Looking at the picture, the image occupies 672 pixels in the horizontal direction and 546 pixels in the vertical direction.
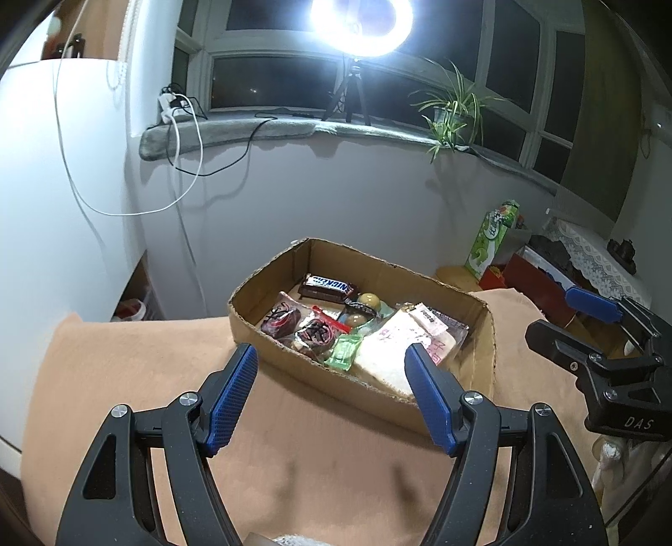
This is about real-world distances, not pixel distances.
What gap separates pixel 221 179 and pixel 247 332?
0.473m

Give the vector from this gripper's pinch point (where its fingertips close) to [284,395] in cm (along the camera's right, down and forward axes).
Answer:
(-4.5, 7.7, 9.8)

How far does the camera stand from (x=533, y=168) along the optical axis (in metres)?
1.479

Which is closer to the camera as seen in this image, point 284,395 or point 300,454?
point 300,454

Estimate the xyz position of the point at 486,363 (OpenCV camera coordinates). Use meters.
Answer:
(0.157, 0.086, 0.217)

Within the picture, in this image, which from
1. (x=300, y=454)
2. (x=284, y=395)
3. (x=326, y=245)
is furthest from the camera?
(x=326, y=245)

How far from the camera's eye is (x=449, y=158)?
0.637m

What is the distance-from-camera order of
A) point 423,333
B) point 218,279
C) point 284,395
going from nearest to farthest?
point 284,395, point 423,333, point 218,279

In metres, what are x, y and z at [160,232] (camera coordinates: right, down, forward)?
(-0.461, -0.125, 0.579)

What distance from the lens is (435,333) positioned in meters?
0.241

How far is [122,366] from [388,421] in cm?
29.0

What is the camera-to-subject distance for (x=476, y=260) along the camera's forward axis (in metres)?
0.869

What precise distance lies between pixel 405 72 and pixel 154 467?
1.658m

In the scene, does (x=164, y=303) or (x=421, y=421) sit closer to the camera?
(x=421, y=421)

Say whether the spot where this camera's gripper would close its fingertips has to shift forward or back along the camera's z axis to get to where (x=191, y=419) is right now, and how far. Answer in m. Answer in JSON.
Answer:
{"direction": "back", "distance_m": 0.065}

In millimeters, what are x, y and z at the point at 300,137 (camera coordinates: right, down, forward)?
(-70, -328, 531)

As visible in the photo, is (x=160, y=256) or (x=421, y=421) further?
(x=160, y=256)

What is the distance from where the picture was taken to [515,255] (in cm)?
68.2

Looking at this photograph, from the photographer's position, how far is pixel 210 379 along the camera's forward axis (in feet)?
0.281

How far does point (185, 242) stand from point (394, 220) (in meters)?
0.596

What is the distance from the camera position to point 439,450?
0.193 meters

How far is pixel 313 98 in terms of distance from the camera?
3.608ft

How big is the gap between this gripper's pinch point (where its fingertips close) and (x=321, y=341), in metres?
0.112

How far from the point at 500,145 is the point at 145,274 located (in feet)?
7.216

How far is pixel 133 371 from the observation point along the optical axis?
0.207 metres

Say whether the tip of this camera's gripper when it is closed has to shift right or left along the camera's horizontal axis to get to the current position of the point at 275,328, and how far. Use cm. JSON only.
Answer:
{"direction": "left", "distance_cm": 5.4}

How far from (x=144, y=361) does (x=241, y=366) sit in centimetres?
21.8
